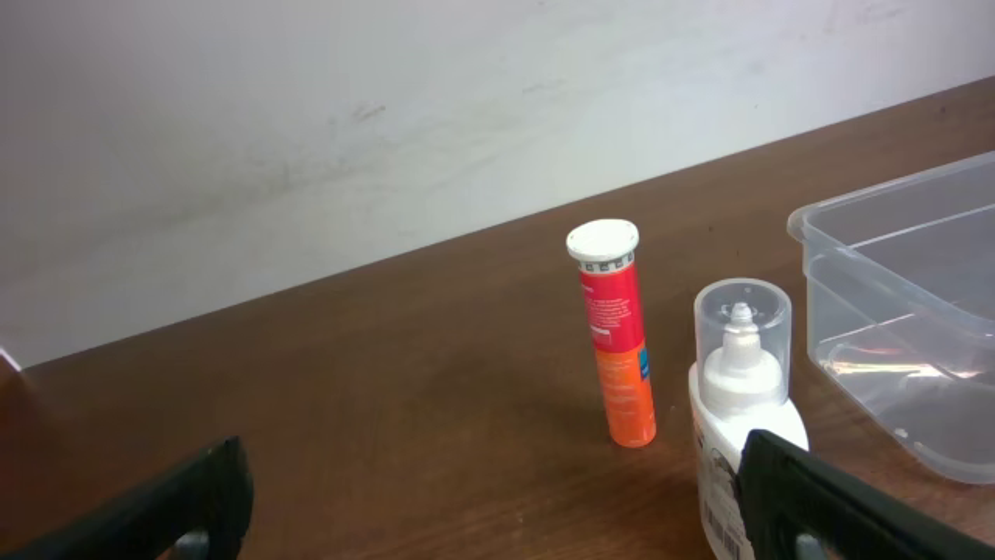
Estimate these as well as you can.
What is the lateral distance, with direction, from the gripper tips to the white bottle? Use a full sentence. The arm's lateral step to align the jaws with the white bottle is 8.7 cm right.
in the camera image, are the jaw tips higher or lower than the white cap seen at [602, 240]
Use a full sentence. In the camera image, the jaw tips appear lower than the white cap seen at [602, 240].
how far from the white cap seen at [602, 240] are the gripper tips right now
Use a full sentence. The gap between the jaw tips and the white cap seen at [602, 240] is about 16.2 cm.
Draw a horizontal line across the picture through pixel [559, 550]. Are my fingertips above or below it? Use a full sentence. In the picture, the fingertips are above pixel [559, 550].
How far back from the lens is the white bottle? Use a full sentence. Looking through the camera, the white bottle is about 18.0 cm away.
